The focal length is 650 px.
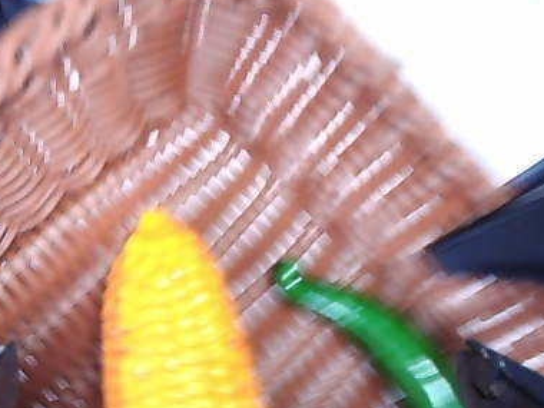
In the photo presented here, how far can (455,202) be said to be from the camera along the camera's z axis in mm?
220

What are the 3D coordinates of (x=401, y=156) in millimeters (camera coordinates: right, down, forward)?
(45, -16, 232)

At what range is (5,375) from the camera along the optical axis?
0.340 ft

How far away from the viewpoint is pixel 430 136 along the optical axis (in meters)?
0.224

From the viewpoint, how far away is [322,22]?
0.229 meters

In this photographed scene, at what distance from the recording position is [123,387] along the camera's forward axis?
0.195m

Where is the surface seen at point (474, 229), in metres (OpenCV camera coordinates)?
(0.055, 0.007, 0.181)

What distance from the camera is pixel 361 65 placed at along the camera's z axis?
22.9cm

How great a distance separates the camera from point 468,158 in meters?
0.215

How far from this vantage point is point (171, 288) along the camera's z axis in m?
0.211

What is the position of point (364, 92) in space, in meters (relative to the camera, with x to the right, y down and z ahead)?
(0.032, -0.039, 0.232)

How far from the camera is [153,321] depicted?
205 millimetres
